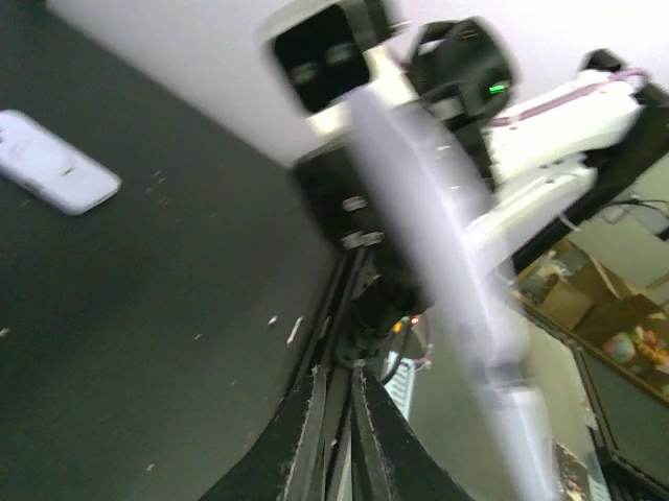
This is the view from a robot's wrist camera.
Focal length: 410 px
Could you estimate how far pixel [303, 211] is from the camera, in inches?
26.9 inches
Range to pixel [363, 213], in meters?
0.210 meters
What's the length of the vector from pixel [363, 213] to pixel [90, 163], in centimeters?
41.5 centimeters
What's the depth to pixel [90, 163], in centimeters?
48.0 centimeters
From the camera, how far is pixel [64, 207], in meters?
0.430 meters
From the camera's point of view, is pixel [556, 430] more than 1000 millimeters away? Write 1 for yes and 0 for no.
0
